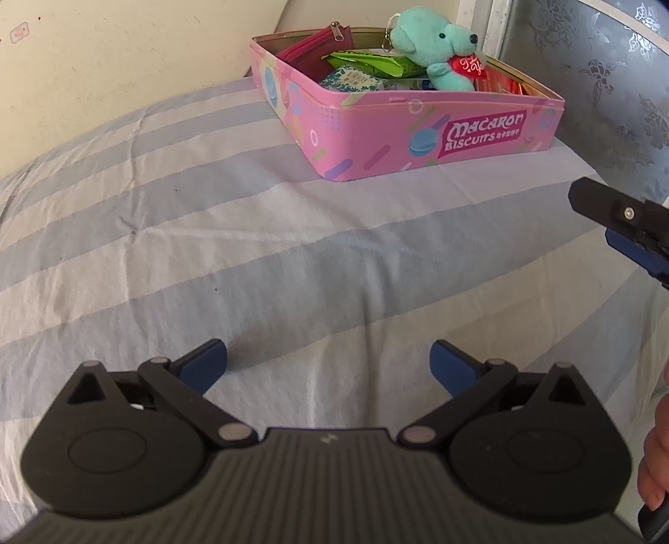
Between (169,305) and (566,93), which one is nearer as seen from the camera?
(169,305)

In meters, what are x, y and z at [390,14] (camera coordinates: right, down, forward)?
(0.109, -0.434, 0.388)

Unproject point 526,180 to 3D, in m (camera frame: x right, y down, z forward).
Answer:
(0.187, -0.083, 0.240)

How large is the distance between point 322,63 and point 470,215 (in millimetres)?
212

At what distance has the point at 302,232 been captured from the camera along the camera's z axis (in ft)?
0.63

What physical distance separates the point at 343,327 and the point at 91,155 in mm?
347

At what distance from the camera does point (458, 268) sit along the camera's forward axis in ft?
0.59

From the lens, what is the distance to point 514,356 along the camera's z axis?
146 millimetres

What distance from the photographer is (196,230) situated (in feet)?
0.63

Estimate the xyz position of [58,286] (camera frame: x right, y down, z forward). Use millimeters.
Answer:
(-193, 12, 162)

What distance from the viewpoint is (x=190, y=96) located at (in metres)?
0.35

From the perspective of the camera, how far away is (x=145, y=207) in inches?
8.14

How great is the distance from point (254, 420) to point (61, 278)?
0.18 meters

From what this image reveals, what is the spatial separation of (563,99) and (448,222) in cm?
24.5

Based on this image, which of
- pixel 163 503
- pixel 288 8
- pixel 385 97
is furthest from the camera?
pixel 288 8

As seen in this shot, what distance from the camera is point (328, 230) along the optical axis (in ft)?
0.63

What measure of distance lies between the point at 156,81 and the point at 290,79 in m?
0.28

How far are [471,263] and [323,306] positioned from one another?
0.10 meters

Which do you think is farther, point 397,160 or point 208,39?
point 208,39

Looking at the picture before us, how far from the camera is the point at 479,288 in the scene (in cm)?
17.2

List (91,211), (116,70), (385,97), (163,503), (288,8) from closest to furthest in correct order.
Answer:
(163,503) → (385,97) → (91,211) → (116,70) → (288,8)

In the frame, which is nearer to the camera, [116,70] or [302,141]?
[302,141]

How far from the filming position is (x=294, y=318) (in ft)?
0.52
